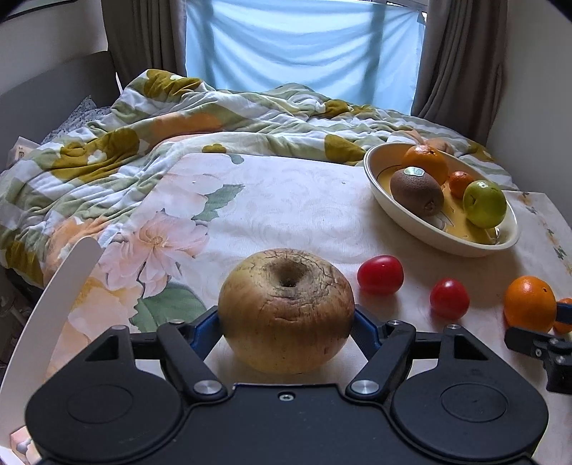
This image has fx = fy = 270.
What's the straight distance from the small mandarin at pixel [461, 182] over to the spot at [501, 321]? 0.174m
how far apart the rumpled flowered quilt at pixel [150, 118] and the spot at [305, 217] 0.779m
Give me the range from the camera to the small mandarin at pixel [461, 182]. 0.264m
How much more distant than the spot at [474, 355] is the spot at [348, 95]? 1.202m
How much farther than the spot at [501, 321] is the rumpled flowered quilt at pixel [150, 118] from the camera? 0.553m
